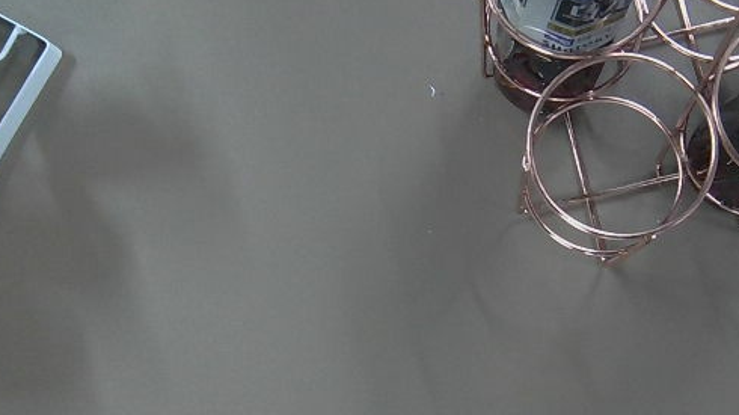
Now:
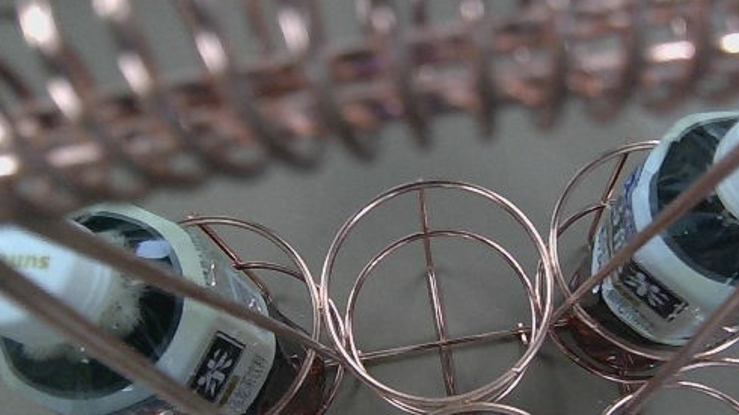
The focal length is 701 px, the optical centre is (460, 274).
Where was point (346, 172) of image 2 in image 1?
out of view
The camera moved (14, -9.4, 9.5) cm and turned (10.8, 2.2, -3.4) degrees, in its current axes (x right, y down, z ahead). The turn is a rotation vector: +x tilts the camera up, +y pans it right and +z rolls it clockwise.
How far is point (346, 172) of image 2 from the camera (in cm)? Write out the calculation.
Match in image 1: out of view, so can't triangulate
Depth ~ 39.6 cm
